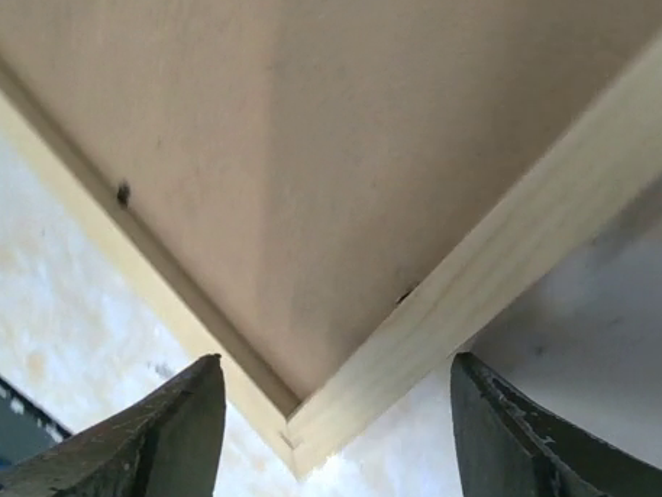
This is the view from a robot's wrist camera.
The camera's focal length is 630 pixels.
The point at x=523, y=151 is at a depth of 12.7cm.
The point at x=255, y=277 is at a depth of 18.5cm.
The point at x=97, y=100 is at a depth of 20.0cm.
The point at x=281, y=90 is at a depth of 15.7cm.
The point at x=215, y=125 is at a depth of 17.4cm.
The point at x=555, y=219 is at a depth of 12.3cm.
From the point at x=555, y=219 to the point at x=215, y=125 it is 9.5cm.
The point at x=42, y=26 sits 20.4cm from the camera.
